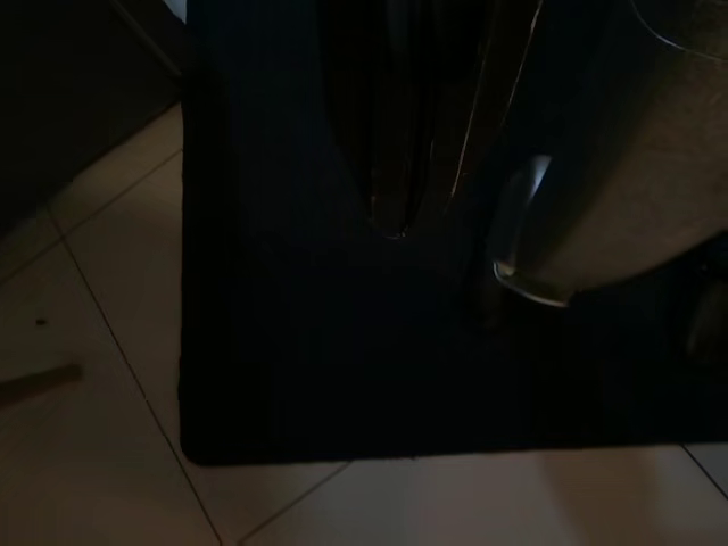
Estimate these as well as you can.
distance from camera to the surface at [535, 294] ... 33 centimetres
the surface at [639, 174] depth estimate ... 18 centimetres
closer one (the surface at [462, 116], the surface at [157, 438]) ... the surface at [462, 116]
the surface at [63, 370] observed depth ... 75 centimetres
